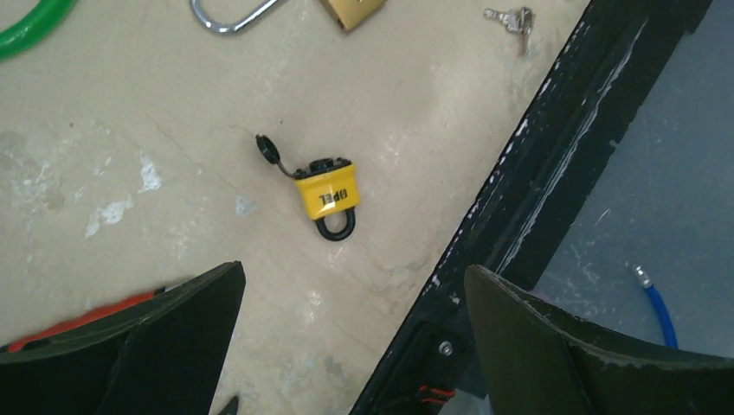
- how much do we shift the wrist sideways to center the fingers on the green hose fitting at pixel [28, 30]
(Unit: mm)
= left 208
- how far till the fingertips are even with the small yellow padlock at pixel [325, 181]
(Unit: mm)
= 123
- Forward gap along the approach axis between gripper tips and the small key at pixel [518, 19]? (Unit: mm)
= 272
